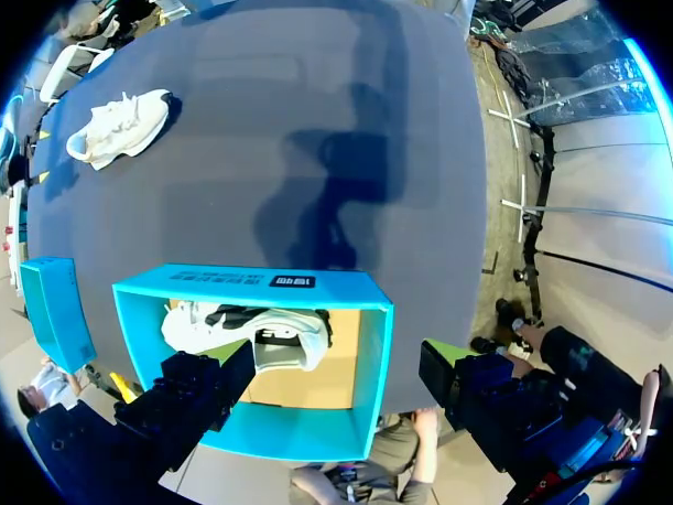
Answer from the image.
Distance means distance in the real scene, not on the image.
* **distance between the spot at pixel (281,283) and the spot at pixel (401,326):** 23.4 centimetres
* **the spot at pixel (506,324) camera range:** 130.1 centimetres
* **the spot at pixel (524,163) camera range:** 116.6 centimetres
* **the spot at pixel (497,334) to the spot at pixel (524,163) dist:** 126.4 centimetres
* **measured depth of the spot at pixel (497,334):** 134.2 centimetres
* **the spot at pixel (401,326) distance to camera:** 39.1 centimetres
